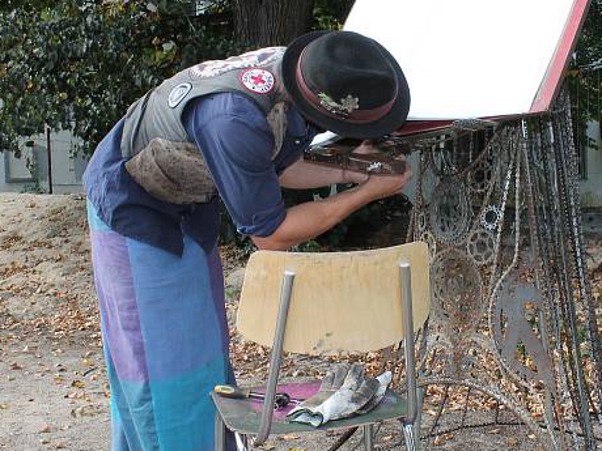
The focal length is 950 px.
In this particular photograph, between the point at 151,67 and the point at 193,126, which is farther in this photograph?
the point at 151,67

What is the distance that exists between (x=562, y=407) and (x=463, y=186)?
0.82 meters

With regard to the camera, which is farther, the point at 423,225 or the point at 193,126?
the point at 423,225

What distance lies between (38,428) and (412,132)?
112 inches

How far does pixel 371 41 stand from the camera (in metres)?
2.72

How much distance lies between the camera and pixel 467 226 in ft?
10.8

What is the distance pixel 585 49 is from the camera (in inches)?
635

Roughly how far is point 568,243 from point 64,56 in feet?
21.6

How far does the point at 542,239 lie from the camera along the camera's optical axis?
308cm

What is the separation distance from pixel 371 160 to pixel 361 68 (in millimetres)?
545

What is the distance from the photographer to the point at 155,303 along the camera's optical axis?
2.92m

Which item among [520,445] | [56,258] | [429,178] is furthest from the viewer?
[56,258]

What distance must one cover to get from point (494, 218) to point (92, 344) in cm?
494

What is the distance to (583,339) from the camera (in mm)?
6293

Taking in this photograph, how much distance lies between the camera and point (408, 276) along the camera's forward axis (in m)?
2.32

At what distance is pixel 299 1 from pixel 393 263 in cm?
720

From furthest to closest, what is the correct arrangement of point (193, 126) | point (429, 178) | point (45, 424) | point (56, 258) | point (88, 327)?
point (56, 258)
point (88, 327)
point (45, 424)
point (429, 178)
point (193, 126)

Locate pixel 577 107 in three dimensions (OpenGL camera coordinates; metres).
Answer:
(2.59, 1.10, -8.69)

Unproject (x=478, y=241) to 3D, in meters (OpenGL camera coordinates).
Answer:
(0.62, -0.05, -3.26)

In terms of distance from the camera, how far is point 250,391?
2655mm

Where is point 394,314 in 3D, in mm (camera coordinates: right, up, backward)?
(233, -221, -2347)

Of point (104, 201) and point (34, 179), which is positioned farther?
point (34, 179)

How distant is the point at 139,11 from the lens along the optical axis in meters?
9.32
